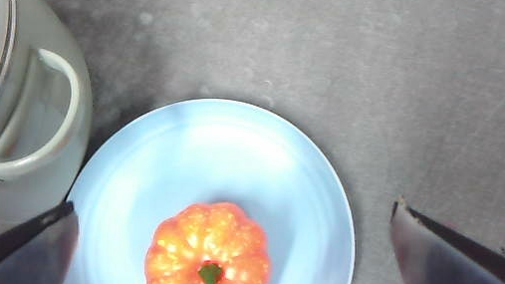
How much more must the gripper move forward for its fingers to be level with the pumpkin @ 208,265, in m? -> Approximately 0.101 m.
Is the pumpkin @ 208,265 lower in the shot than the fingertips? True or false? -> True.
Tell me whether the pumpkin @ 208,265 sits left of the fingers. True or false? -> True.
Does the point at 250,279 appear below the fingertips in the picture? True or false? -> True.
